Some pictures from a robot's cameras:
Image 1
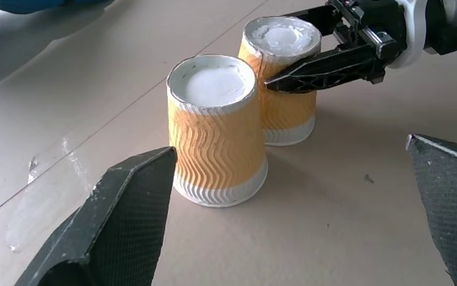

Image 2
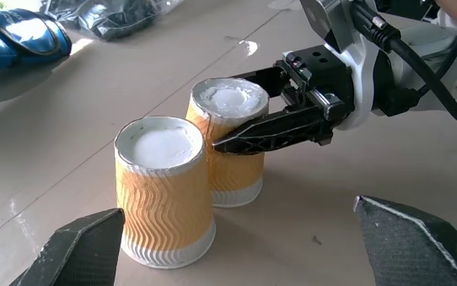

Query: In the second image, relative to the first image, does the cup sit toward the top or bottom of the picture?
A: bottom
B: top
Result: A
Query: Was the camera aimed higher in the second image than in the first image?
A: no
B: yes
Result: B
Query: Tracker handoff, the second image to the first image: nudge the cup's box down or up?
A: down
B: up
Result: B
